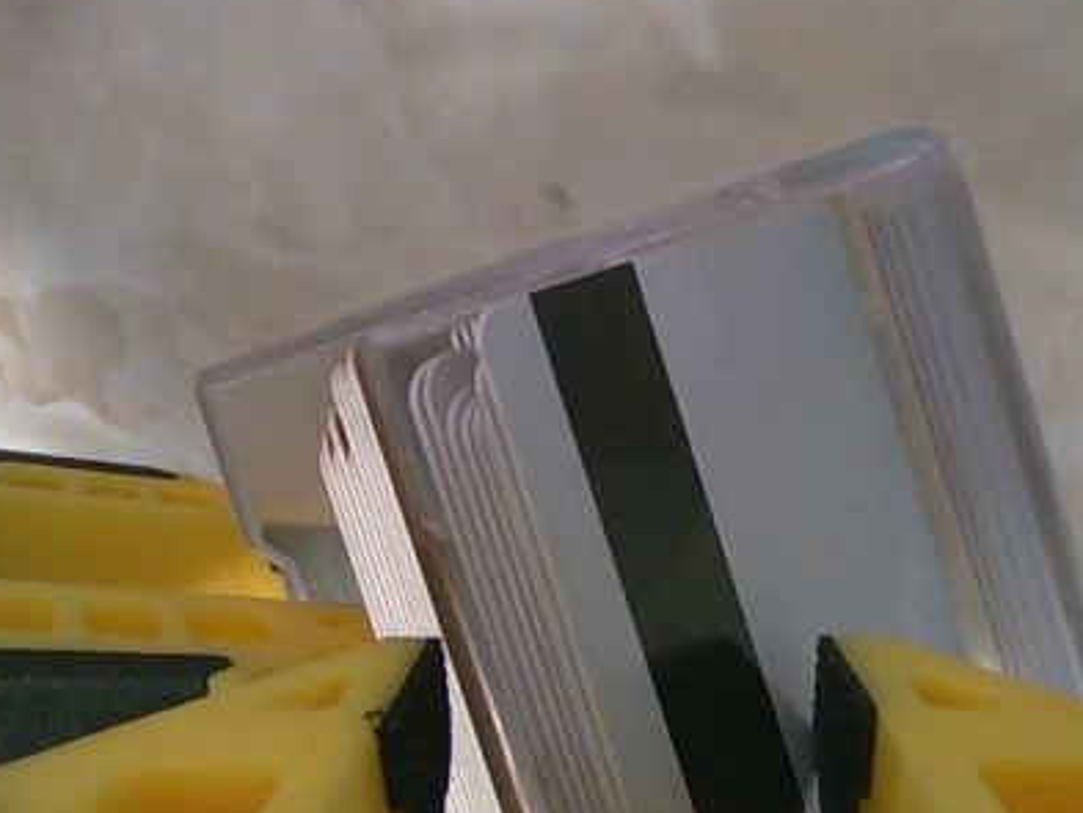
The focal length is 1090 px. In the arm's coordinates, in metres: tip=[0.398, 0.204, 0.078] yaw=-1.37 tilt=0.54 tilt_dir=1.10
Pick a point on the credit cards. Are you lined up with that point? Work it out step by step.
Credit cards: at (709, 409)
Going straight down, the gripper lands at: (667, 654)
Error right in the picture ≈ 0.001 m
Error up in the picture ≈ 0.021 m
Picture right, in the arm's axes = (cos(yaw), sin(yaw)) = (cos(-1.37), sin(-1.37)) = (0.199, -0.980)
Picture up, in the arm's axes = (-sin(yaw), cos(yaw)) = (0.980, 0.199)
Move = error right * picture right + error up * picture up = 0.001 * (0.199, -0.980) + 0.021 * (0.980, 0.199) = (0.021, 0.003) m
New position = tip + move = (0.398, 0.204) + (0.021, 0.003) = (0.419, 0.207) m
Distance to move = sqrt(0.021^2 + 0.003^2) = 0.021 m
Lined up (within 0.02 m)? 0.021 >= 0.02, so no
